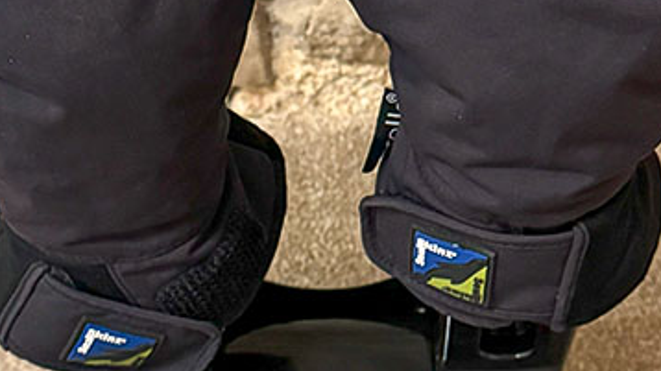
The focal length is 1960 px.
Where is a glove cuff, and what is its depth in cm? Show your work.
Position in the image: (519, 257)
Edges: (372, 261), (652, 253)
Apparent size = √((652 − 372)² + (261 − 253)²) = 280 px
Physical size ≈ 9.0 cm
Distance = focal length × physical size / apparent size = 1960 × 9.0 / 280 = 63.0 cm
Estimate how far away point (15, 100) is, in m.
0.549
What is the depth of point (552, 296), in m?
0.627
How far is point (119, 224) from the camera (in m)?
0.591
